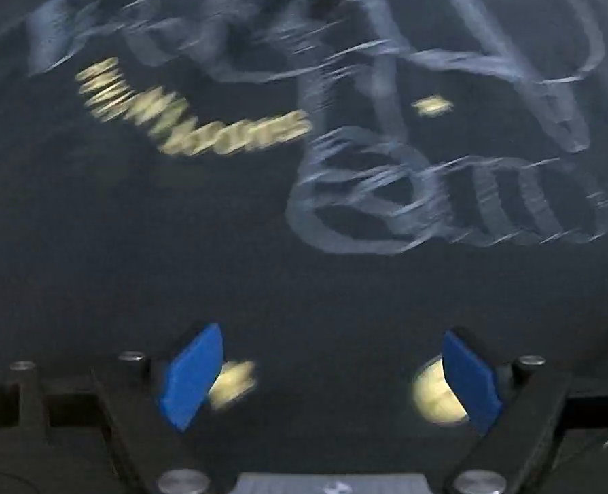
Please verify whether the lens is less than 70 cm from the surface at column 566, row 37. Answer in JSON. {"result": true}
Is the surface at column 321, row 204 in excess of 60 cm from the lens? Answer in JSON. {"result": false}
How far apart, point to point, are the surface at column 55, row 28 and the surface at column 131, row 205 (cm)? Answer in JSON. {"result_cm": 22.8}
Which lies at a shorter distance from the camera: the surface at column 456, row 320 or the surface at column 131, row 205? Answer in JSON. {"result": "surface at column 456, row 320"}
